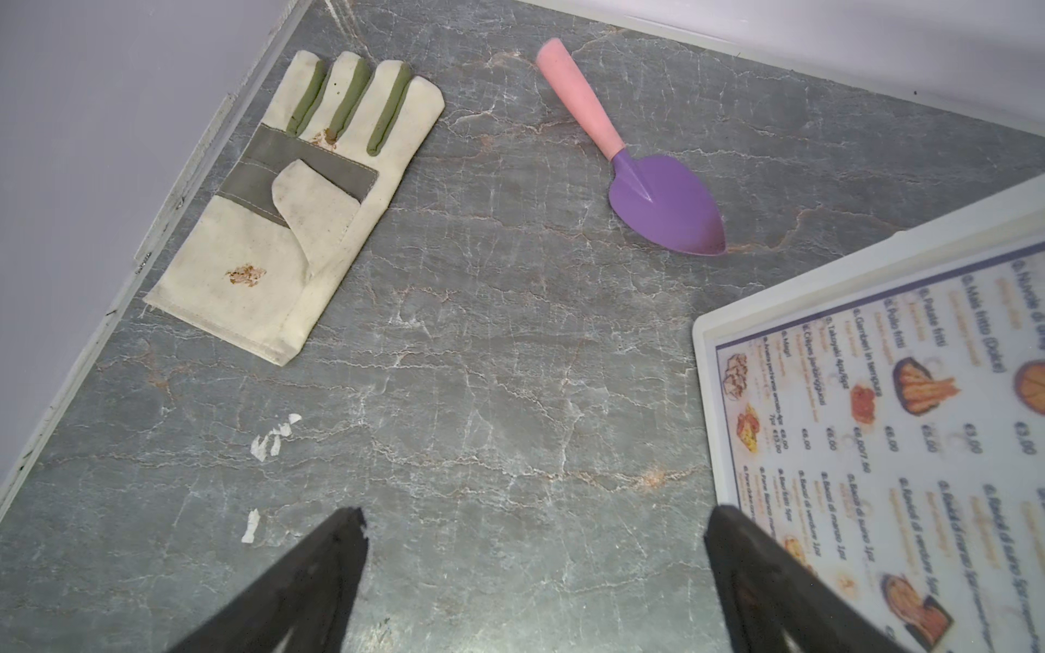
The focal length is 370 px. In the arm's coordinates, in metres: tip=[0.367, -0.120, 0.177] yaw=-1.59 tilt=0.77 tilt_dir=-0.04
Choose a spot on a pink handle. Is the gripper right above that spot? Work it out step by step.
Pink handle: pixel (557, 64)
Spot straight below the gripper: (520, 474)
Gap right in the image ~ 0.027 m
Gap up in the image ~ 0.296 m
Image right, in the arm's axes = (cos(yaw), sin(yaw)) = (cos(-1.59), sin(-1.59)) = (-0.019, -1.000)
Image up, in the arm's axes = (-sin(yaw), cos(yaw)) = (1.000, -0.019)
Move = gap right * image right + gap up * image up = 0.027 * (-0.019, -1.000) + 0.296 * (1.000, -0.019) = (0.295, -0.033) m
Target = tip + move = (0.367, -0.120) + (0.295, -0.033) = (0.662, -0.153) m
Length of the move = sqrt(0.295**2 + (-0.033)**2) = 0.297 m
Lined up (within 0.02 m)? 0.297 >= 0.02, so no
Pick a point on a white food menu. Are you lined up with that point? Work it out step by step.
White food menu: pixel (883, 395)
Spot straight below the gripper: (520, 474)
Gap right in the image ~ 0.156 m
Gap up in the image ~ 0.038 m
Image right, in the arm's axes = (cos(yaw), sin(yaw)) = (cos(-1.59), sin(-1.59)) = (-0.019, -1.000)
Image up, in the arm's axes = (-sin(yaw), cos(yaw)) = (1.000, -0.019)
Move = gap right * image right + gap up * image up = 0.156 * (-0.019, -1.000) + 0.038 * (1.000, -0.019) = (0.035, -0.157) m
Target = tip + move = (0.367, -0.120) + (0.035, -0.157) = (0.402, -0.277) m
Length of the move = sqrt(0.035**2 + (-0.157)**2) = 0.161 m
Lined up (within 0.02 m)? 0.161 >= 0.02, so no
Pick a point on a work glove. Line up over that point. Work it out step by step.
Work glove: pixel (252, 277)
Spot straight below the gripper: (520, 474)
Gap right in the image ~ -0.213 m
Gap up in the image ~ 0.136 m
Image right, in the arm's axes = (cos(yaw), sin(yaw)) = (cos(-1.59), sin(-1.59)) = (-0.019, -1.000)
Image up, in the arm's axes = (-sin(yaw), cos(yaw)) = (1.000, -0.019)
Move = gap right * image right + gap up * image up = -0.213 * (-0.019, -1.000) + 0.136 * (1.000, -0.019) = (0.140, 0.210) m
Target = tip + move = (0.367, -0.120) + (0.140, 0.210) = (0.507, 0.090) m
Length of the move = sqrt(0.140**2 + 0.210**2) = 0.252 m
Lined up to begin with (within 0.02 m)? 0.252 >= 0.02, so no
